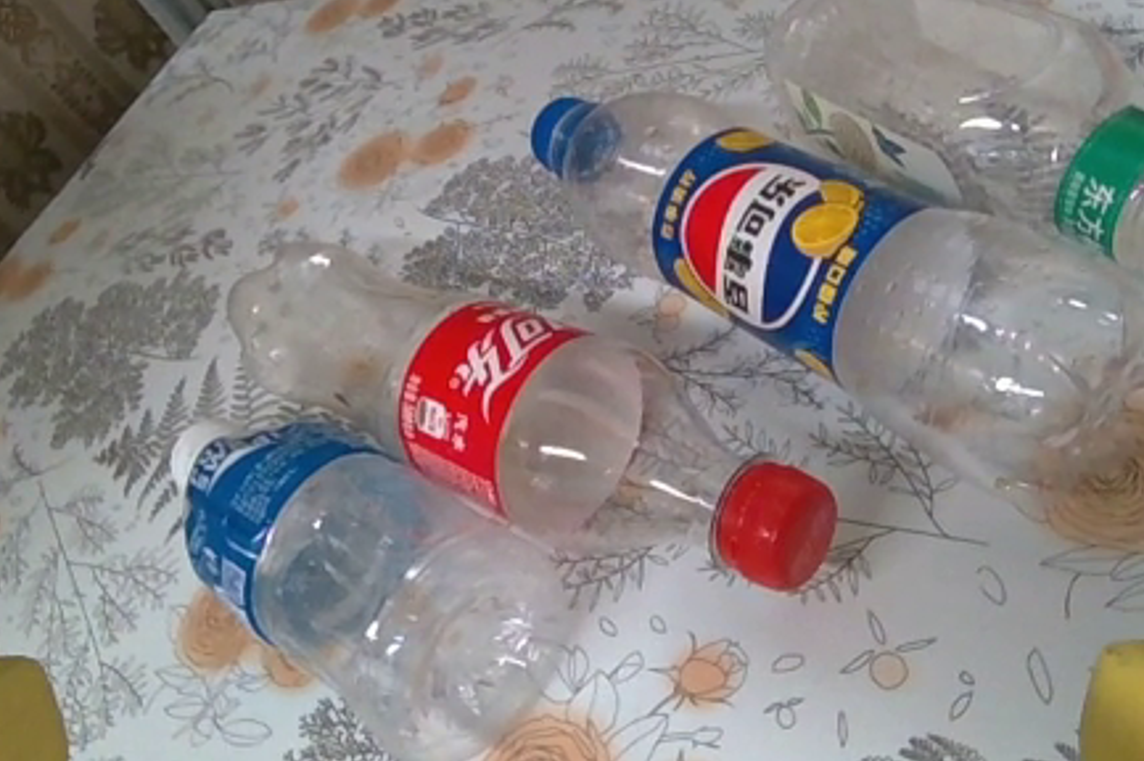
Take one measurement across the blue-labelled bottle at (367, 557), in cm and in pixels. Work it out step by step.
True span ≈ 6.0 cm
Edge pixels: (283, 652), (432, 486)
Span in the image = √((432 − 283)² + (652 − 486)²) = 223 px
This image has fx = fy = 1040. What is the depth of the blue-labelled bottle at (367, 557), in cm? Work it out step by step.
Depth = focal length × true span ÷ span in the image = 1040 × 6.0 ÷ 223 = 28.0 cm
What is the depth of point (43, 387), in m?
0.523
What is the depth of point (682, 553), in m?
0.304
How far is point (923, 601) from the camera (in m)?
0.264
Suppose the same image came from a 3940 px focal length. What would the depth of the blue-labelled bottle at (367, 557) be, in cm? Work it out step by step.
Depth = focal length × true span ÷ span in the image = 3940 × 6.0 ÷ 223 = 106.0 cm
